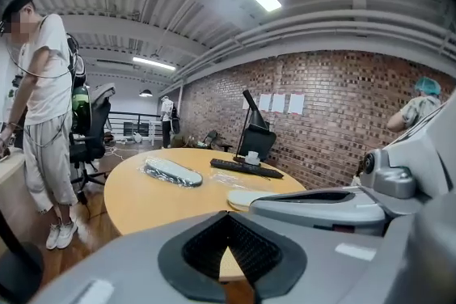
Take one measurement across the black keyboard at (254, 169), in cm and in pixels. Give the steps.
True span ≈ 44.0 cm
Opposite edges: (210, 162), (282, 174)
Apparent span = √((282 − 210)² + (174 − 162)²) = 73 px
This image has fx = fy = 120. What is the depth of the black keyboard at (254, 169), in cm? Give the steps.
Depth = focal length × true span ÷ apparent span = 120 × 44.0 ÷ 73 = 72.3 cm
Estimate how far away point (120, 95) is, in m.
3.63
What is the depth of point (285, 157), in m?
1.76
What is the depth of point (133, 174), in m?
0.44
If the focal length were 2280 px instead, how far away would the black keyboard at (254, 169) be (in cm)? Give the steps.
Depth = focal length × true span ÷ apparent span = 2280 × 44.0 ÷ 73 = 1374.2 cm
